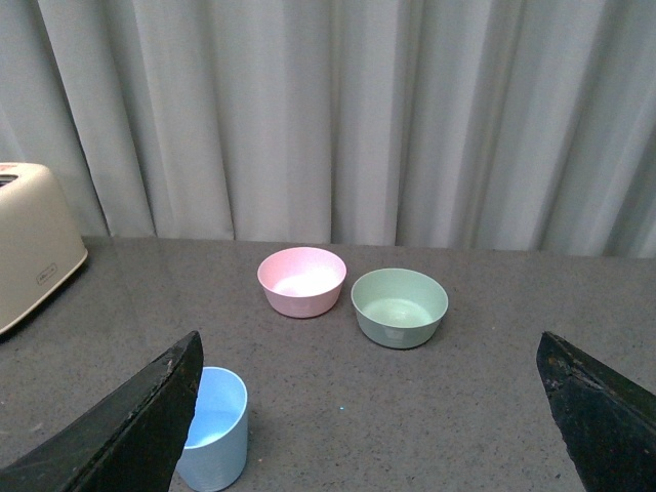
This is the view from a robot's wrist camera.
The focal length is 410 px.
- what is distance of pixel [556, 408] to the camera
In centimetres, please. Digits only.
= 9.2
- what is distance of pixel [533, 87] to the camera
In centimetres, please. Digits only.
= 60.2
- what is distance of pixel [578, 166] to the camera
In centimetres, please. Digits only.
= 65.7
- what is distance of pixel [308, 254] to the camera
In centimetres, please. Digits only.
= 61.0
